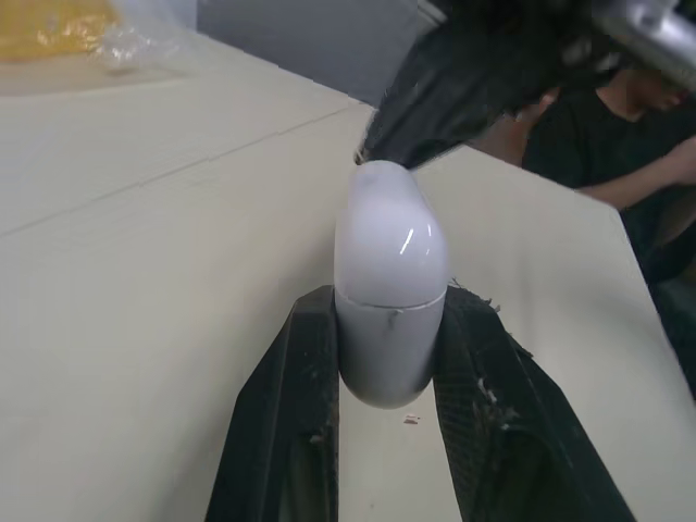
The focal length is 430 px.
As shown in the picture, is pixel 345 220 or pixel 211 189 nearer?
pixel 345 220

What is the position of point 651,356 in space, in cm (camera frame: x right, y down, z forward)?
(21.8, 6.7, 30.4)

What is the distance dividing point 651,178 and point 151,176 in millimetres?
935

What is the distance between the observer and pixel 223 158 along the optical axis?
36.4cm

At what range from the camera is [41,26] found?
15.77 inches

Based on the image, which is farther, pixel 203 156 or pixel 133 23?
pixel 133 23

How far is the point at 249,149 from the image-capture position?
0.39 m

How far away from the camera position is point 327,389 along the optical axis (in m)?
0.06

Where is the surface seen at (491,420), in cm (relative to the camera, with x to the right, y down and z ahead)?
(2.0, 2.2, 6.0)

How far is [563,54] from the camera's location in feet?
0.40

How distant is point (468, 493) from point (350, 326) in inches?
1.28

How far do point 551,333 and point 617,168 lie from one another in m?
0.75

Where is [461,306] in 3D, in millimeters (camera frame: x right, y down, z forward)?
(20, 8, 75)

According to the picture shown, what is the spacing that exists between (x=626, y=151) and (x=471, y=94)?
3.057ft

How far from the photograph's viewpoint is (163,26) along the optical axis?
0.48 meters

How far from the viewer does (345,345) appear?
7.7 centimetres

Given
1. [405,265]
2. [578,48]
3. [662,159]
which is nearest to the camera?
[405,265]

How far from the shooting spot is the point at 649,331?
1.089 feet

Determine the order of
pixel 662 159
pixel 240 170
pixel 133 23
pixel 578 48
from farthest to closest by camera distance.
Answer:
pixel 662 159 → pixel 133 23 → pixel 240 170 → pixel 578 48

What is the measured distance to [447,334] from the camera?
0.07m

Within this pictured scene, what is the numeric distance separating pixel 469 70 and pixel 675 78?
5.9 cm

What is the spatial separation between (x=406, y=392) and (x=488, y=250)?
301mm

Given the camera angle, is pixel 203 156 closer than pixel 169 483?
No
